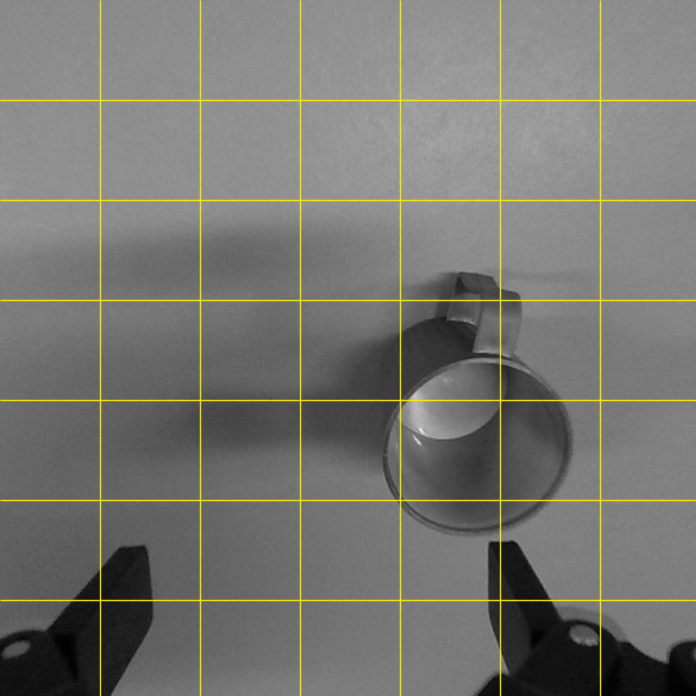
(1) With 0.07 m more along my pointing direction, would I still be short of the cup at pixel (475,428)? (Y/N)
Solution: Y
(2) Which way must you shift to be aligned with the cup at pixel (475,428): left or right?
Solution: right
